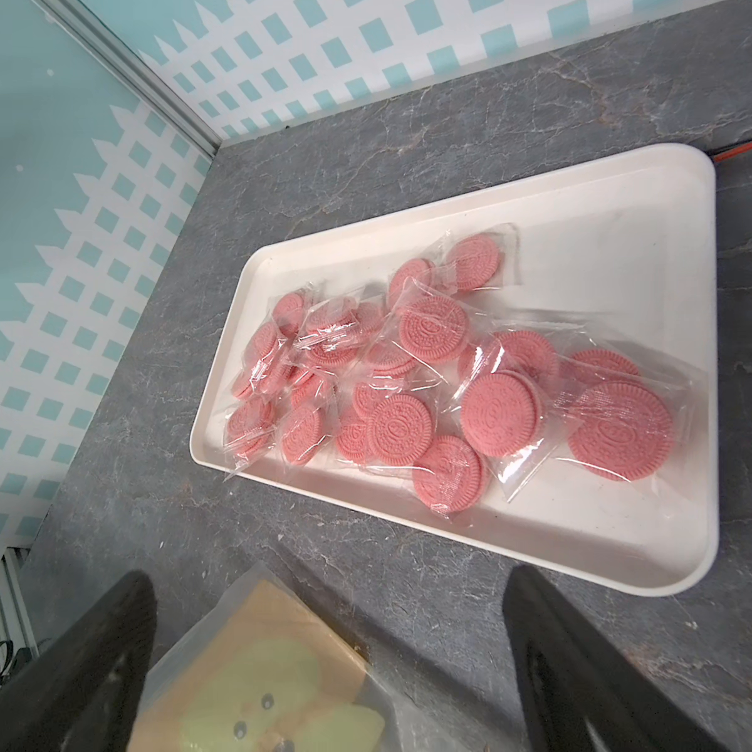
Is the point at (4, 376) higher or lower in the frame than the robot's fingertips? In the frame, the point at (4, 376) appears higher than the robot's fingertips.
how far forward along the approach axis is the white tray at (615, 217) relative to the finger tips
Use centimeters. Approximately 21.3 centimeters.
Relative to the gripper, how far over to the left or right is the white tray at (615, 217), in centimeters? For the white tray at (615, 217): 18.2 centimeters to the right.
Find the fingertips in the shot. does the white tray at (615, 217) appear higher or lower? In the shot, the white tray at (615, 217) appears higher than the fingertips.
